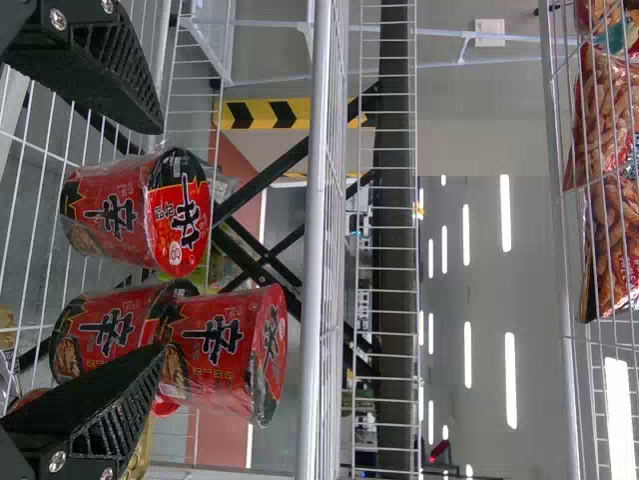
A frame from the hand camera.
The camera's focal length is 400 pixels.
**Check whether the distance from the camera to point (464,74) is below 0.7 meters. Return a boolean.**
false

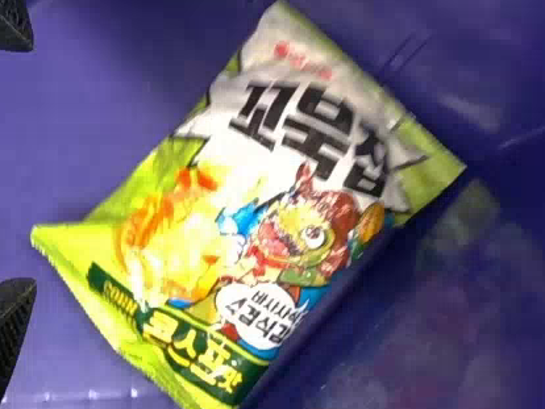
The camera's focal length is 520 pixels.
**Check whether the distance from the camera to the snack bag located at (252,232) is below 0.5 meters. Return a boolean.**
true

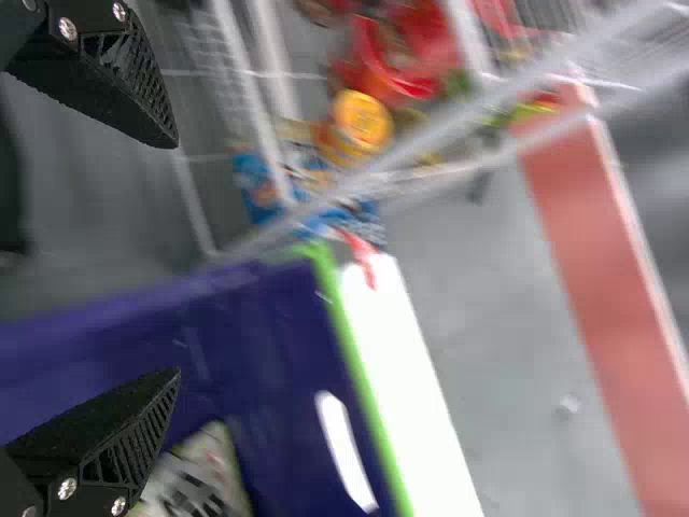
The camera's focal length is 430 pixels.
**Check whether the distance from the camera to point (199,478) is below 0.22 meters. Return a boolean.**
false

